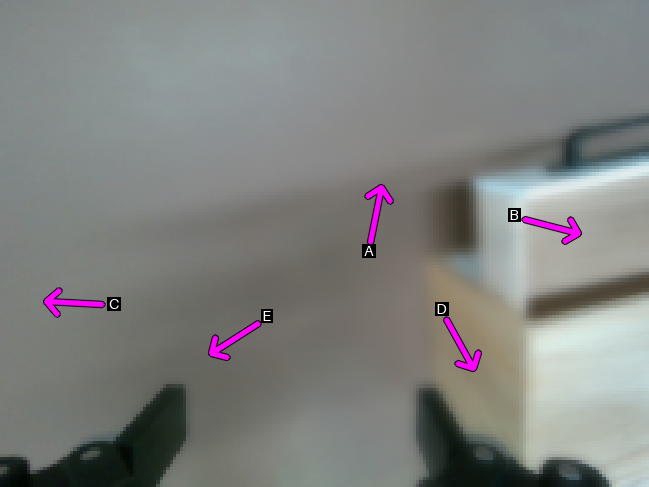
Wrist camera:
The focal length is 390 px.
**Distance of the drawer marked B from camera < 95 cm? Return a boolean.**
True

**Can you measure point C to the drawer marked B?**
58.3 cm.

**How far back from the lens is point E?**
50.9 cm.

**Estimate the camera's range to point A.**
49.1 cm.

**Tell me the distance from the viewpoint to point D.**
46.2 cm.

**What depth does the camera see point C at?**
45.1 cm.

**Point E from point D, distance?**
32.6 cm.

